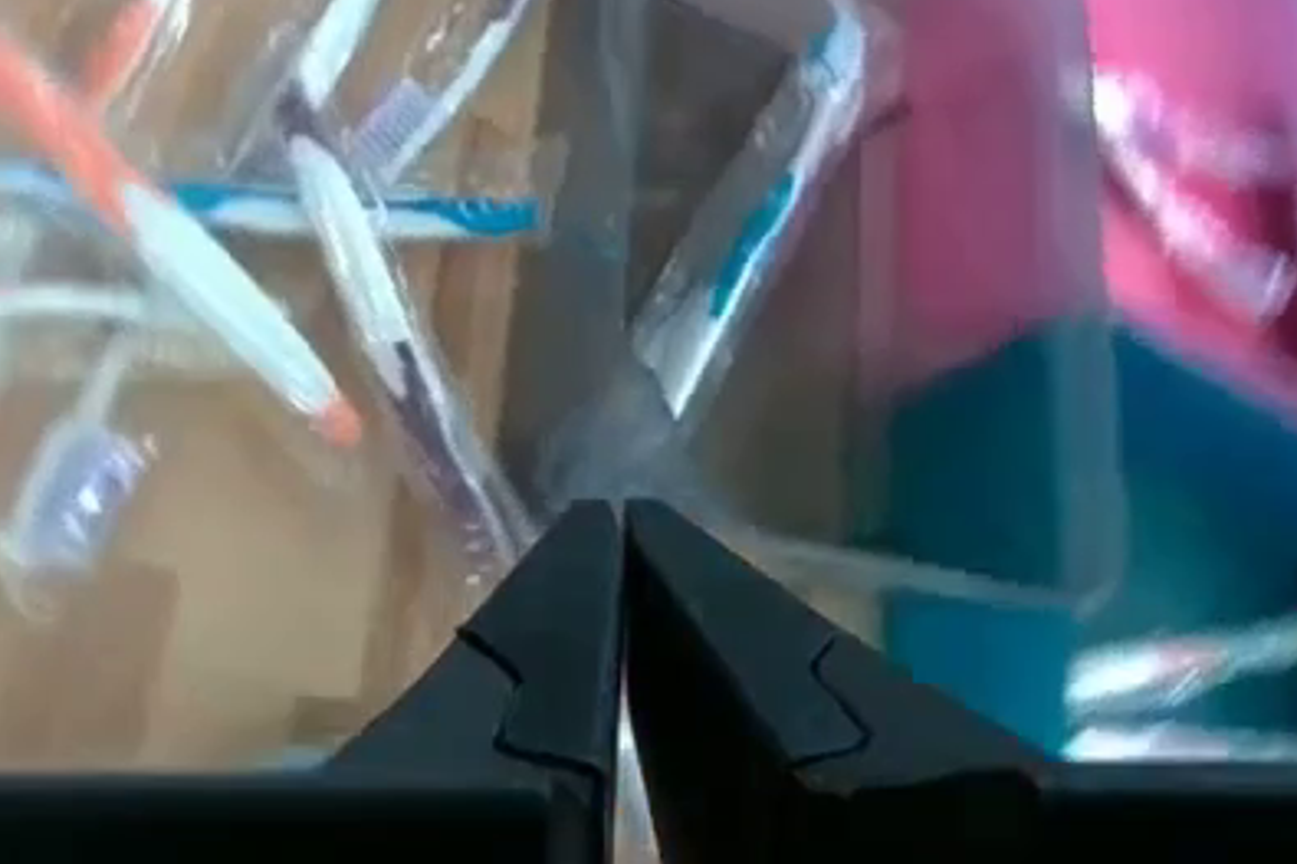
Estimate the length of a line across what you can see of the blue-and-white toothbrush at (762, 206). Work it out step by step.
Actual size ≈ 2.3 cm
Edges: (723, 184), (795, 225)
Size in pixels = √((795 − 723)² + (225 − 184)²) = 83 px
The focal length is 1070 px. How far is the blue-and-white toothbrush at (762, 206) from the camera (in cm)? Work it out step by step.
Distance = focal length × actual size / size in pixels = 1070 × 2.3 / 83 = 29.7 cm
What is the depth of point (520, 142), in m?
0.29
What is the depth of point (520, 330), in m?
0.28
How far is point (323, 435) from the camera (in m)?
0.23
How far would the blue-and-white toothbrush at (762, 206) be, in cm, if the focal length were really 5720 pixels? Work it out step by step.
Distance = focal length × actual size / size in pixels = 5720 × 2.3 / 83 = 158.5 cm
